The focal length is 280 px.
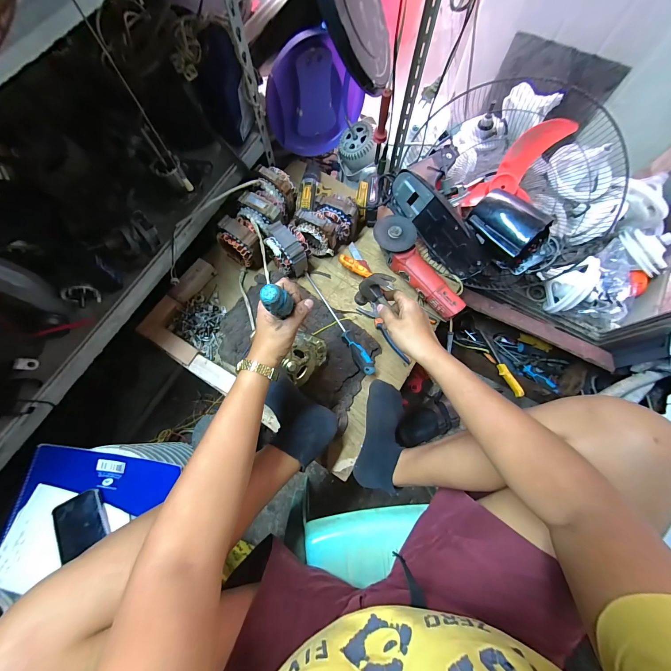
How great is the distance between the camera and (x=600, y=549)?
24.3cm

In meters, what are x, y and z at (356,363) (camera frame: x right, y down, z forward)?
(0.046, 0.063, 0.642)

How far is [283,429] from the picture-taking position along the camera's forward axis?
49.4 cm

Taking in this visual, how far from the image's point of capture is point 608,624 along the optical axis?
7.50 inches

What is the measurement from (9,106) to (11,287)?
33.1 centimetres

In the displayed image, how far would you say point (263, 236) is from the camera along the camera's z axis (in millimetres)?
680

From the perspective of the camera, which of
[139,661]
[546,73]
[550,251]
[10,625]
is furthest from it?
[546,73]

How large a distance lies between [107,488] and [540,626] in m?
0.731

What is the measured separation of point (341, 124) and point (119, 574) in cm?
102.5

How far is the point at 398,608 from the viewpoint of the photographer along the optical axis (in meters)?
0.271

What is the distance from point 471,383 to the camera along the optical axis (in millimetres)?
352

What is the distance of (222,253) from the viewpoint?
2.470 ft

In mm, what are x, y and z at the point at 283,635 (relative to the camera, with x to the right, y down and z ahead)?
(-61, 352, 334)

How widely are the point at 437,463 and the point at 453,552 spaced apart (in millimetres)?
115

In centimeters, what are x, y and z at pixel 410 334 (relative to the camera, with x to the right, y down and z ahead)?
(10.7, -0.2, 40.5)

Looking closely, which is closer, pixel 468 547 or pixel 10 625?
pixel 10 625

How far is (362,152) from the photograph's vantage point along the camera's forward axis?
2.613ft

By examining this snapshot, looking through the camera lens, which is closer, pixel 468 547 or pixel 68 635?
pixel 68 635

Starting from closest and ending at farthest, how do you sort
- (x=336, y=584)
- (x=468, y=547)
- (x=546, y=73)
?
(x=468, y=547)
(x=336, y=584)
(x=546, y=73)

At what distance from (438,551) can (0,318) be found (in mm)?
830

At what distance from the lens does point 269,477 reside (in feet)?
1.361

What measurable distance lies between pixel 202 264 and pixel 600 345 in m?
1.119

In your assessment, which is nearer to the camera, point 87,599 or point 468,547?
point 87,599
